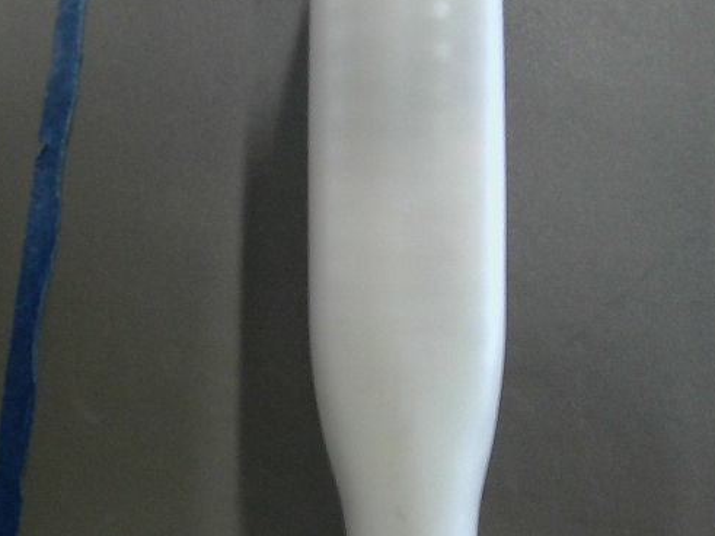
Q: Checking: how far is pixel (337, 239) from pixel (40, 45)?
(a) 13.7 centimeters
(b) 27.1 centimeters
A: a
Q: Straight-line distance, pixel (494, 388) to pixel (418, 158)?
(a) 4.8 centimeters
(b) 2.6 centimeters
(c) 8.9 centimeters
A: a
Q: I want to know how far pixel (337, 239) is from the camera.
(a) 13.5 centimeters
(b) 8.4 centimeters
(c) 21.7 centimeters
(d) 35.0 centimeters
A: a
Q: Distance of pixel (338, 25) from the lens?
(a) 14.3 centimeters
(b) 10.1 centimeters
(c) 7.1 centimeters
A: a
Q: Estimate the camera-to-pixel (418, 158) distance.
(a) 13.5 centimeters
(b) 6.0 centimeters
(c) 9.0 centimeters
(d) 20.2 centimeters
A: a
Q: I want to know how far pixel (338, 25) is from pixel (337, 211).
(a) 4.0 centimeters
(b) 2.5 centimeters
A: a
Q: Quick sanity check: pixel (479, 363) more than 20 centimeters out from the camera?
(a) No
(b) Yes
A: a
